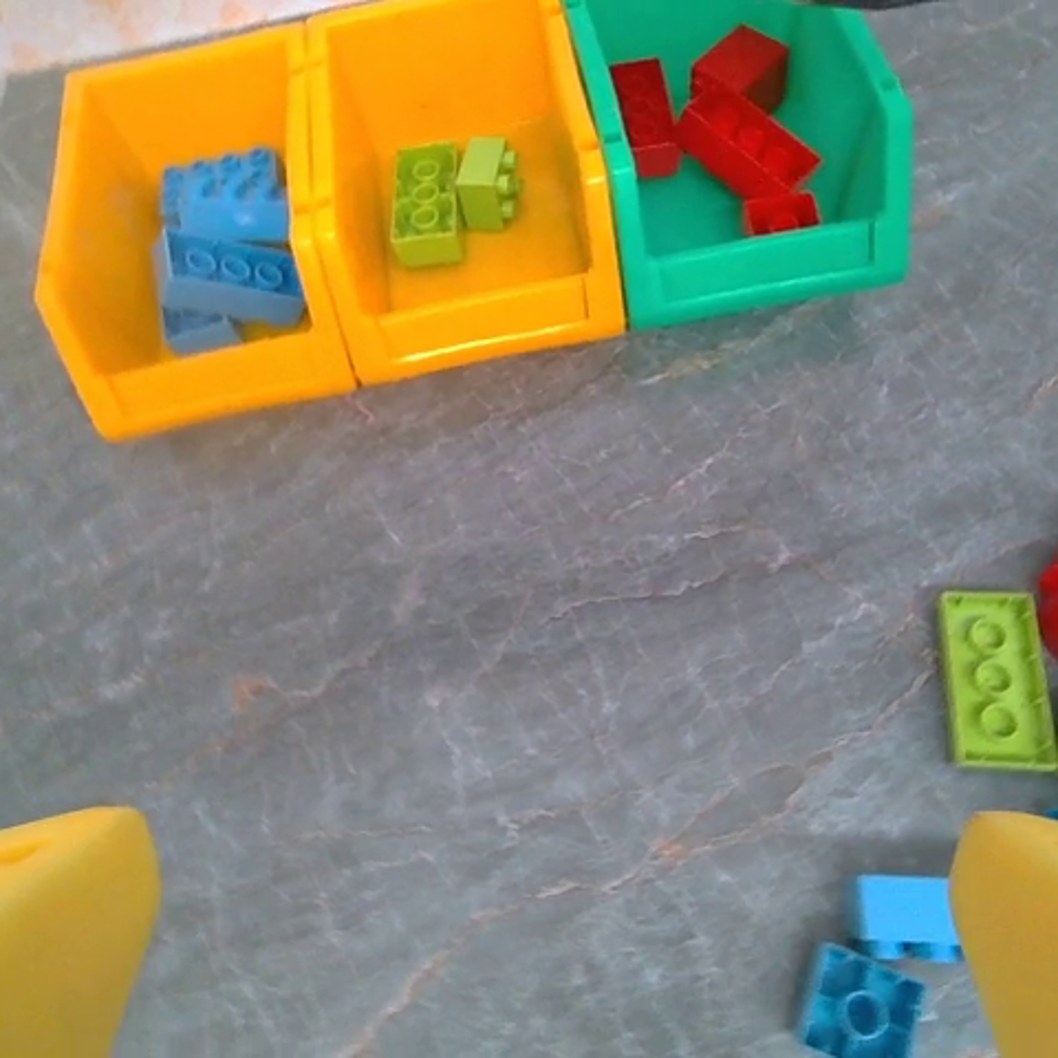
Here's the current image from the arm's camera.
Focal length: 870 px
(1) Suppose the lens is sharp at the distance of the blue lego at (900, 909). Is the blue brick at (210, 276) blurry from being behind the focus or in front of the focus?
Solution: Behind the focus
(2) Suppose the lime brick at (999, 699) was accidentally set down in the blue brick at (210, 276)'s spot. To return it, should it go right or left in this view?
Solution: Right
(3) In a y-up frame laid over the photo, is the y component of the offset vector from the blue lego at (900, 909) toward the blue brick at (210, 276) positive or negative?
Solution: Positive
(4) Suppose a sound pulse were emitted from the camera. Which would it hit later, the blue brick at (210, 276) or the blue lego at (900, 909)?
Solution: The blue brick
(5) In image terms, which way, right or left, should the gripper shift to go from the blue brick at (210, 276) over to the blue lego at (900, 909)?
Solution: Right
